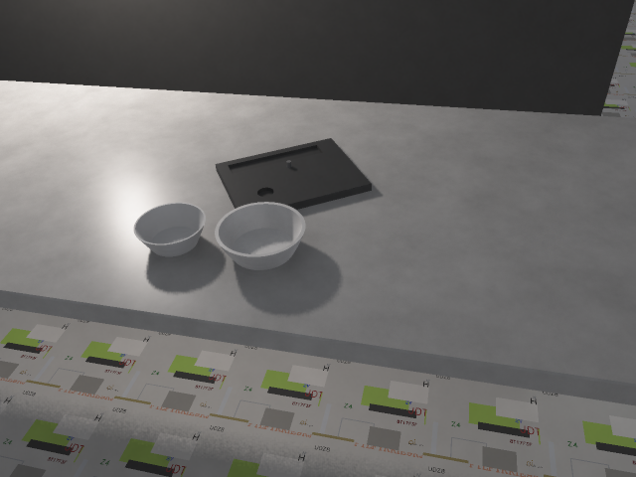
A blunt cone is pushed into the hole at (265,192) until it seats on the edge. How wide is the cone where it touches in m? about 0.023 m
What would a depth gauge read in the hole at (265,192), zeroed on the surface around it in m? about 0.006 m
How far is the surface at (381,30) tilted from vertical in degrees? about 0°
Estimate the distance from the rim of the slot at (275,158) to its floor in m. about 0.005 m
